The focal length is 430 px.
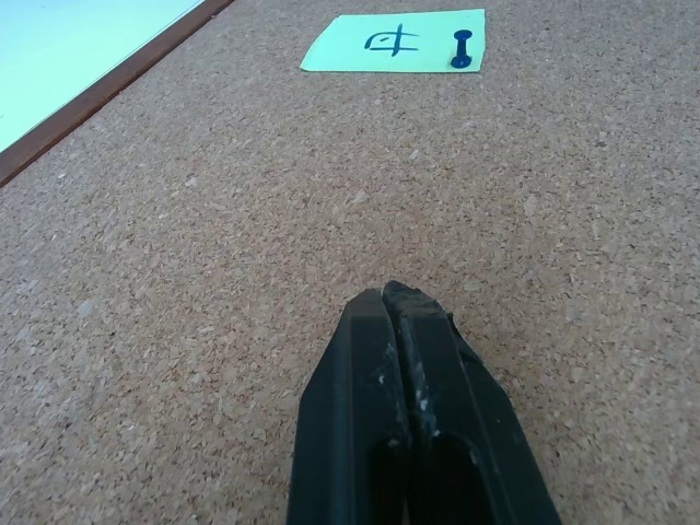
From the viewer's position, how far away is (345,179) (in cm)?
13.9

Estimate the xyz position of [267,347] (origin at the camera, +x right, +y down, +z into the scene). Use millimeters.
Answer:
(-20, 20, 106)

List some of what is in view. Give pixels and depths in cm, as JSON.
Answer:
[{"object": "dark blue pushpin", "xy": [462, 49], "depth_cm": 17.8}]

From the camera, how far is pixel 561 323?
0.325 ft

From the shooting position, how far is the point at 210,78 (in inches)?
7.72

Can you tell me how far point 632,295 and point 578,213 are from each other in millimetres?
27

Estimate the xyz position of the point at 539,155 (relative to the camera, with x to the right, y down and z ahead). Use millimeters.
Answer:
(59, -35, 133)

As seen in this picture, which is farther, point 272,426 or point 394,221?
point 394,221

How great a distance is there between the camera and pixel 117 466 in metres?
0.094

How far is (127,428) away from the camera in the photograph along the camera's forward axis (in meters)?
0.099

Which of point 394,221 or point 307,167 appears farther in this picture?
point 307,167

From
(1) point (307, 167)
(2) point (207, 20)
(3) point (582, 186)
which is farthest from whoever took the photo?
(2) point (207, 20)

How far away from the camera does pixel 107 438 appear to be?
0.098m

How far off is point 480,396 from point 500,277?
1.87 inches

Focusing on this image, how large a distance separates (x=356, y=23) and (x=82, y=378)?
19.1 cm

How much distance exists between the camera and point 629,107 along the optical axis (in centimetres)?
14.1

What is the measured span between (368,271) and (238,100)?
11.0 cm

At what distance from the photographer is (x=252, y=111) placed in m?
0.174
